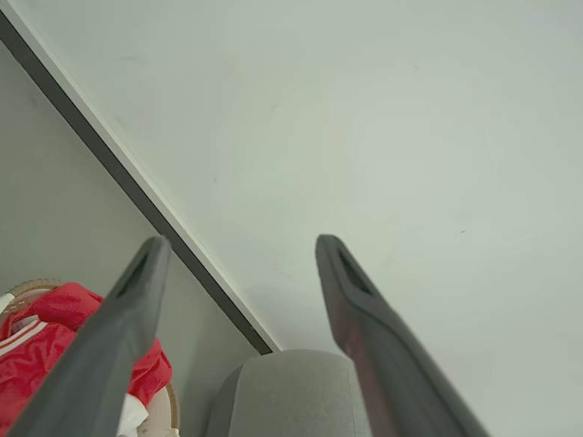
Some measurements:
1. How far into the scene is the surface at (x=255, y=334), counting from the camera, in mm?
Maybe 1014 millimetres.
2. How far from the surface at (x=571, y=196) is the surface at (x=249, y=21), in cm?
Roughly 67.5 centimetres.
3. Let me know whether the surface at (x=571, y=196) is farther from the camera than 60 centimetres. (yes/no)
Yes.
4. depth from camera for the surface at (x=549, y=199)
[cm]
Around 75.5 centimetres.
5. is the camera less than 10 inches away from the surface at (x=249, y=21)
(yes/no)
No.
